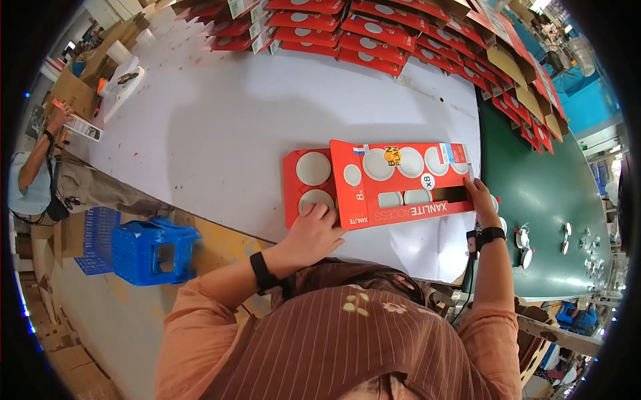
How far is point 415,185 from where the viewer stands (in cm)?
43.3

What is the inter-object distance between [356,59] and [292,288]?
2.034 ft

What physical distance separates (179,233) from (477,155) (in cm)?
145.9

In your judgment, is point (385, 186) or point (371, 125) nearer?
point (385, 186)

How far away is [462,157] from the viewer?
44.2cm

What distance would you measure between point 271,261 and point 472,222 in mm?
551

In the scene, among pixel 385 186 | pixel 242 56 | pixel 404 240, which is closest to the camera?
pixel 385 186

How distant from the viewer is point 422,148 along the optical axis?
440 mm

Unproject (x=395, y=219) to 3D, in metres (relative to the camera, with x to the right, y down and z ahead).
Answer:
(0.157, 0.028, 0.419)

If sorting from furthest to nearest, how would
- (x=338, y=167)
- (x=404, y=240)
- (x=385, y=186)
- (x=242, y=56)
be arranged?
(x=242, y=56) > (x=404, y=240) > (x=385, y=186) > (x=338, y=167)

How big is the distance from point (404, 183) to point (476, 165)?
32.6 cm

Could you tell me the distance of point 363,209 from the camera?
0.41 metres

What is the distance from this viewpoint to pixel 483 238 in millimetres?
360

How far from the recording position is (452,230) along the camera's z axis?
48.3 cm

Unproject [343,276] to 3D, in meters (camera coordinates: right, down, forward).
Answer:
(0.043, 0.138, 0.383)

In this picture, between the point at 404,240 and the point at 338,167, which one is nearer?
the point at 338,167

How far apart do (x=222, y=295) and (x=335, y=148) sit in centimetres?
33.9

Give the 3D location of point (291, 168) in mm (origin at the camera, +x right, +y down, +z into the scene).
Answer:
(-65, -83, 441)

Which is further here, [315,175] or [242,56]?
[242,56]

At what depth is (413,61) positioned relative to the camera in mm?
546

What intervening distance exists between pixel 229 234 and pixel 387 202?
1.07 m

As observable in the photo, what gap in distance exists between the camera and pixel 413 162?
1.420ft

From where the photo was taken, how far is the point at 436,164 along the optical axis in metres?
0.44
